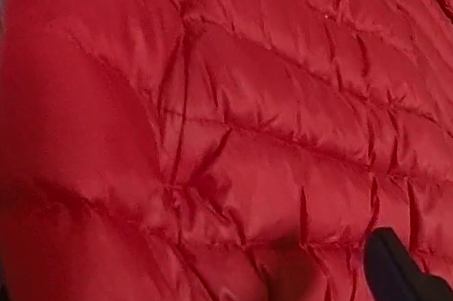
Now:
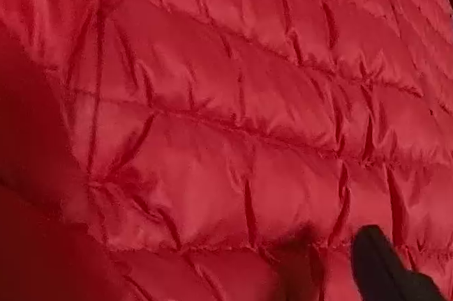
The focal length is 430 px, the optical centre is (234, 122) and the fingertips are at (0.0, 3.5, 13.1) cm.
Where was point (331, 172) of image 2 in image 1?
[365, 184]
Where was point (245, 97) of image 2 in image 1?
[301, 118]
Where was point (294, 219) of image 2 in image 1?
[338, 223]
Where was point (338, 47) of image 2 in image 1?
[370, 76]
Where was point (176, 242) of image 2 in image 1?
[241, 238]
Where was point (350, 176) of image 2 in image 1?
[379, 188]
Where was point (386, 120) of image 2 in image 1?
[408, 141]
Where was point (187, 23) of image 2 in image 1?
[255, 50]
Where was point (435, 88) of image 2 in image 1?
[444, 115]
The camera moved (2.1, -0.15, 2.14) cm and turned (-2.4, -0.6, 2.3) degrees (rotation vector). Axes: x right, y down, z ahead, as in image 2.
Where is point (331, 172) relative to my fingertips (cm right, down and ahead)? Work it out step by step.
Match in image 1: (365, 184)
Lens distortion: too large to triangulate
Depth by eye ≈ 14.0 cm
Right of the camera = (x − centre x) × depth / focal length = (331 − 234) × 14.0 / 430 = 3.2 cm
Down from the camera = (y − centre y) × depth / focal length = (172 − 122) × 14.0 / 430 = 1.6 cm
From the fingertips = (right, down, depth) − fingertips = (3.2, 1.6, 14.0) − (0.0, 3.5, 13.1) = (3.2, -1.9, 0.9) cm
Between the fingers? maybe
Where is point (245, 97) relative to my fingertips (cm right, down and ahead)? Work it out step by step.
Match in image 1: (301, 118)
Lens distortion: small
Corrected for the turn = (301, 118) rotated by (2.4, 0.6, -2.3) degrees = (305, 97)
Parallax in x = 305 − 245 = 60 px
Pixels from centre = 305 − 234 = 71 px
Depth = (focal length × move right − pixels from centre × move ahead) / parallax = (430 × 2.1 − 71 × 2.14) / 60 = (903 − 151.94) / 60 = 751.06 / 60 = 12.5 cm
Right of the camera = (x − centre x) × depth / focal length = (245 − 234) × 12.5 / 430 = 0.3 cm
Down from the camera = (y − centre y) × depth / focal length = (97 − 122) × 12.5 / 430 = -0.7 cm
From the fingertips = (right, down, depth) − fingertips = (0.3, -0.7, 12.5) − (0.0, 3.5, 13.1) = (0.3, -4.2, -0.6) cm
Between the fingers? no
